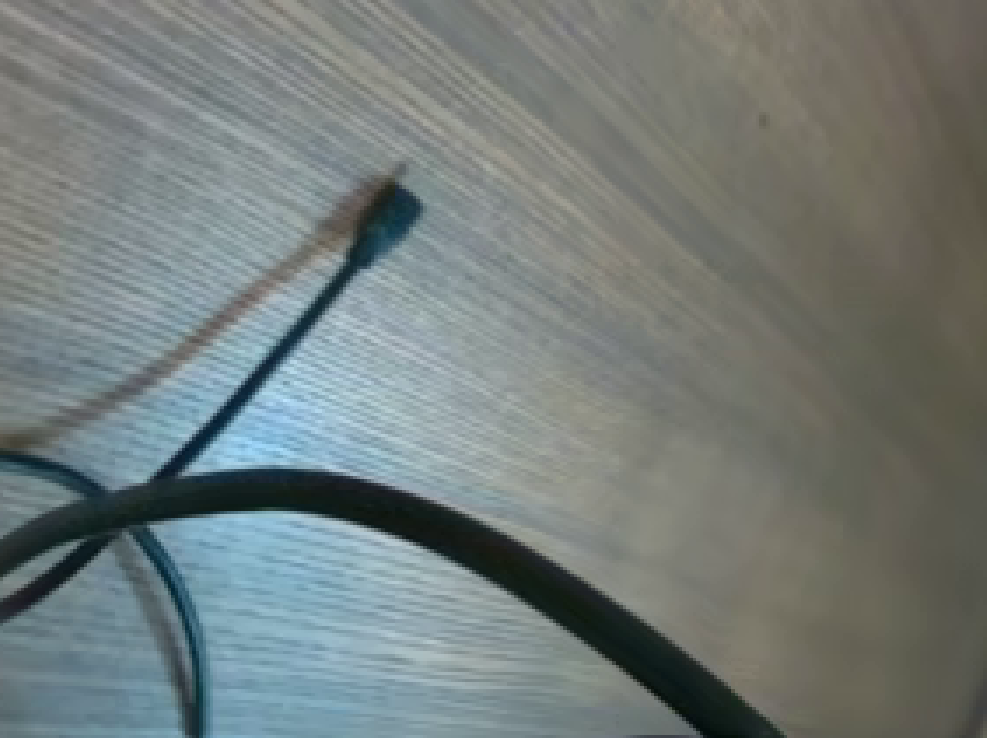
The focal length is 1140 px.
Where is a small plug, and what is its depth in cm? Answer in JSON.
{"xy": [393, 211], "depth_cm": 26.6}
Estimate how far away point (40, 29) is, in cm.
19.5
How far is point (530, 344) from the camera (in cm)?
31.6
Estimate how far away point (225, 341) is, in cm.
24.0
